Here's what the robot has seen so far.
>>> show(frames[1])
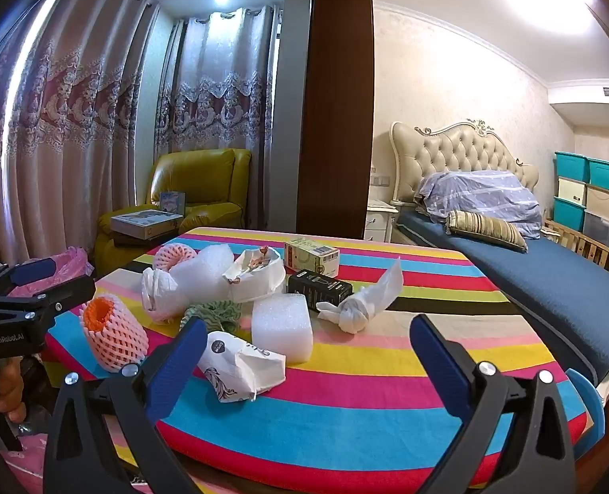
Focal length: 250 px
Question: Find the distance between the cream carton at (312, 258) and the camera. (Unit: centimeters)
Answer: Maybe 41.5 centimetres.

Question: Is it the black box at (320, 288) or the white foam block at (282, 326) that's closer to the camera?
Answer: The white foam block is nearer.

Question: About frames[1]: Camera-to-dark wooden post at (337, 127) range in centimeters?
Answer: Looks like 83.1 centimetres.

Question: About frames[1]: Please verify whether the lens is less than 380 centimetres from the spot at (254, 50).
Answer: yes

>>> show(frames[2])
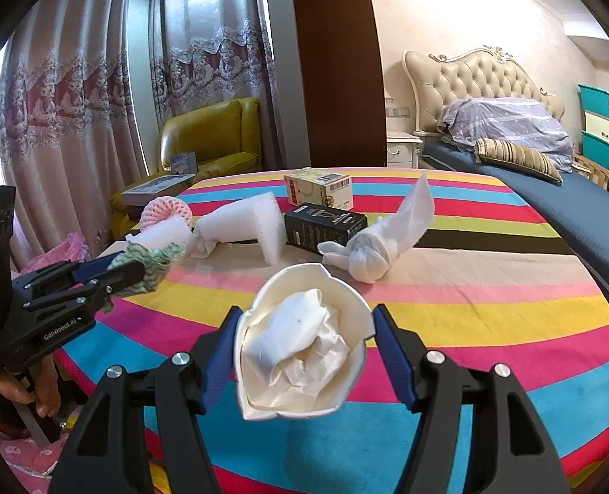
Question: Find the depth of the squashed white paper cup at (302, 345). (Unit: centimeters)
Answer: I'd estimate 9.5 centimetres.

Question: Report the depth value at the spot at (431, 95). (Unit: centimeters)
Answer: About 145.9 centimetres.

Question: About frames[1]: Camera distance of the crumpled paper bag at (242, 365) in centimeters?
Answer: Around 18.7 centimetres.

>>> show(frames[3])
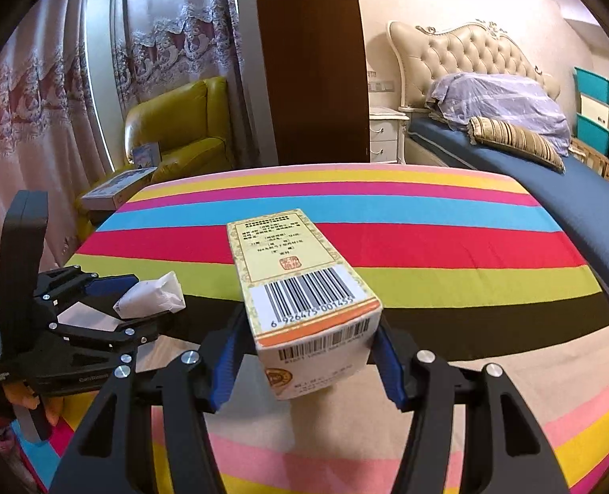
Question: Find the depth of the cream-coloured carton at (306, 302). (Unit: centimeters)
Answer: Around 9.4 centimetres.

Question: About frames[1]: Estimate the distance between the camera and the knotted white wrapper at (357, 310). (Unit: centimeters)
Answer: That's 27.7 centimetres.

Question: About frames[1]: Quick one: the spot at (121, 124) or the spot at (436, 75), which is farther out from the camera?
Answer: The spot at (436, 75) is further.

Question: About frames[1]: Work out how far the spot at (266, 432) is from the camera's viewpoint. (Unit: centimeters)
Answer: I'd say 16.0 centimetres.

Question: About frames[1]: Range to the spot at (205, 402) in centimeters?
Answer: The depth is 18.2 centimetres.

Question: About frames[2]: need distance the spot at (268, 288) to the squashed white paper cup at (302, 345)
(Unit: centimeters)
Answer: About 3.5 centimetres.

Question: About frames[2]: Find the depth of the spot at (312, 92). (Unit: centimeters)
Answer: The depth is 69.3 centimetres.

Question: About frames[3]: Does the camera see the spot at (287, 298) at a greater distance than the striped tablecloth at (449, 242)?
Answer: no

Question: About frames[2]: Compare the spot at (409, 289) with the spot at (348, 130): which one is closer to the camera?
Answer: The spot at (409, 289) is nearer the lens.

